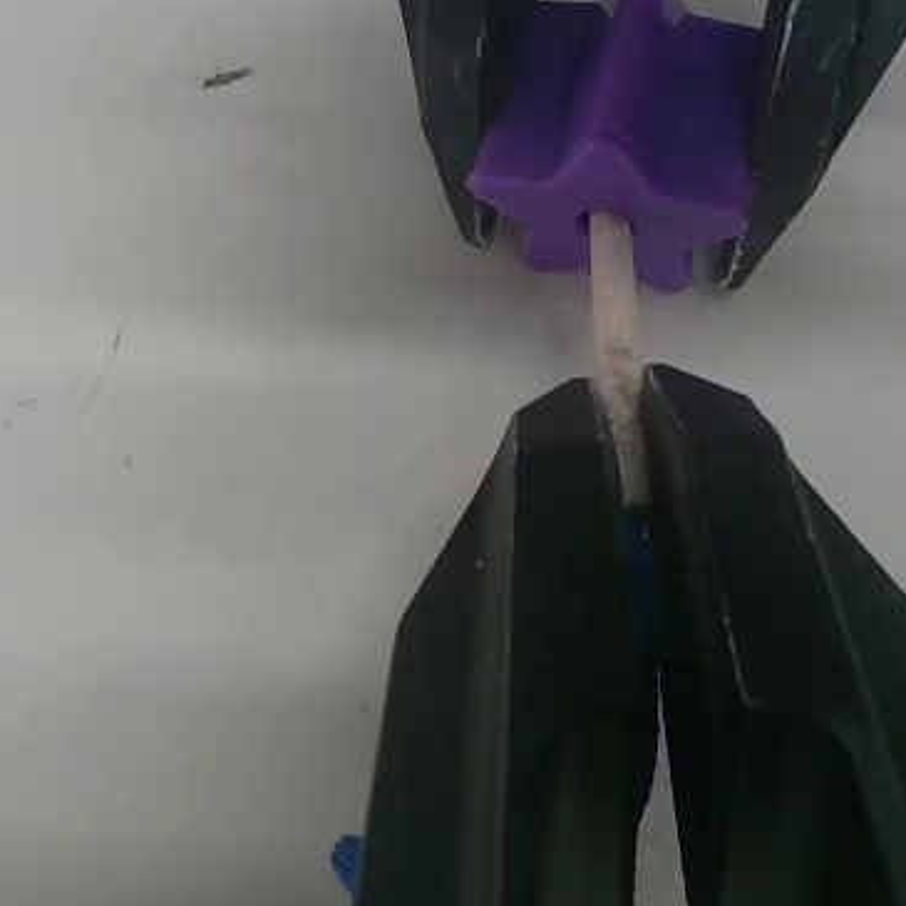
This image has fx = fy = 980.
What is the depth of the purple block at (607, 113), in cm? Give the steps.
Real span ≈ 2.9 cm
Opposite edges: (507, 96), (749, 138)
Span in pixels = sqrt((749 - 507)^2 + (138 - 96)^2) = 246 px
Depth = focal length * real span / span in pixels = 980 * 2.9 / 246 = 11.6 cm
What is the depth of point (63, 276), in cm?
13.4
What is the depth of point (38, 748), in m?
0.103
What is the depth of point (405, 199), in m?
0.138
